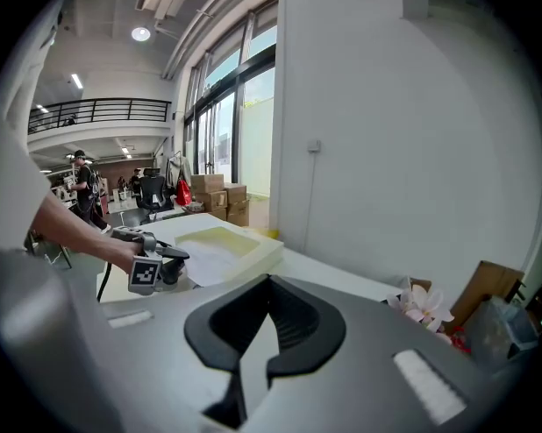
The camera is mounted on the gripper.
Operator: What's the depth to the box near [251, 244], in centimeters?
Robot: about 44.6 centimeters
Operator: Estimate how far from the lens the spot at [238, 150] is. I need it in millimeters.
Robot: about 1764 millimeters
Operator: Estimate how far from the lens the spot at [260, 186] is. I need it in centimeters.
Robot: about 166.8 centimeters
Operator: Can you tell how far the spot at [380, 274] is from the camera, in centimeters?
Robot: about 70.7 centimeters
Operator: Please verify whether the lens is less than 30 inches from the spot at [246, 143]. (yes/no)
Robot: no
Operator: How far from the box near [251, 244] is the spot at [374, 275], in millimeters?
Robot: about 876 millimeters
